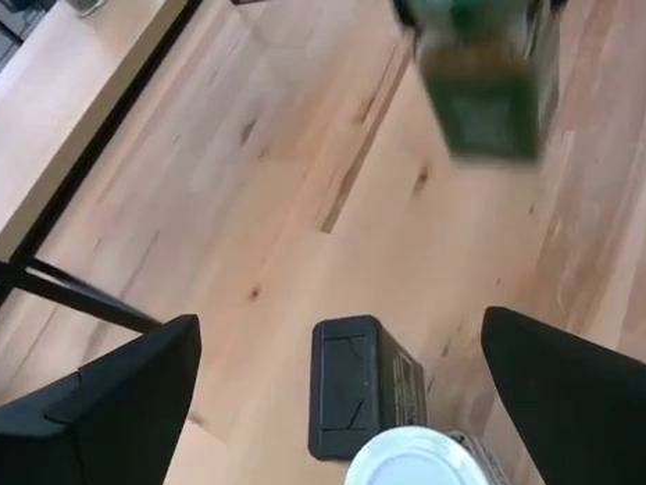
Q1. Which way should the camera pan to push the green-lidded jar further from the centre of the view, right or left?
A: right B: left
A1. B: left

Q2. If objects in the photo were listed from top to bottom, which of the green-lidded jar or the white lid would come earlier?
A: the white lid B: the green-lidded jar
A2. B: the green-lidded jar

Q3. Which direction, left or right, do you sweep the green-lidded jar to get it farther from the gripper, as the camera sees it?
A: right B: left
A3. A: right

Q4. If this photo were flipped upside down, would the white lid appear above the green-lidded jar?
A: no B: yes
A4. B: yes

